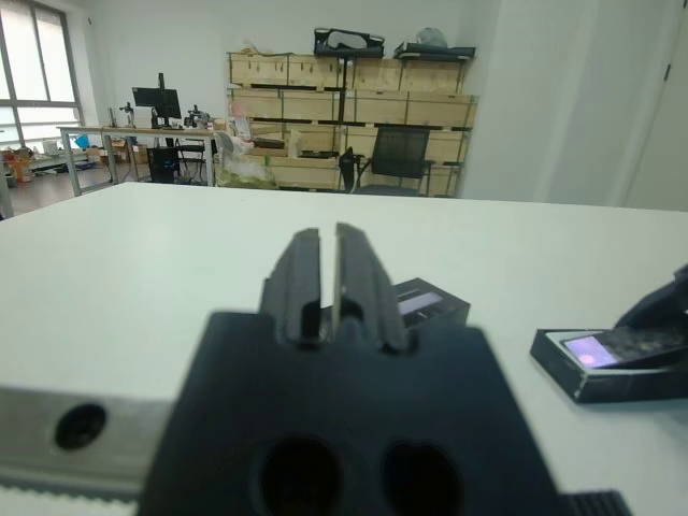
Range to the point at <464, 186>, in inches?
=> 98.8
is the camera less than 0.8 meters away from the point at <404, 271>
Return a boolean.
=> true
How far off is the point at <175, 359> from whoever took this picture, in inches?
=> 8.3
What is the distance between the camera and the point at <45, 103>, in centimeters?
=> 383.7
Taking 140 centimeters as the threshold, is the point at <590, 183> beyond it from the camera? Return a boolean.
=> true
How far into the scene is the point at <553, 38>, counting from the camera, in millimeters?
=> 2067
